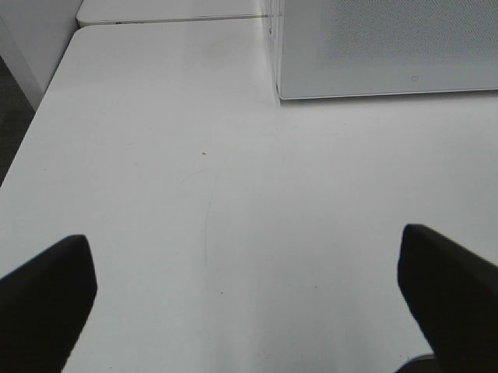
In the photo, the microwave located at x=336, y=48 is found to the right of the gripper.
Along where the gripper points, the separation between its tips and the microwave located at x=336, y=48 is 399 mm.
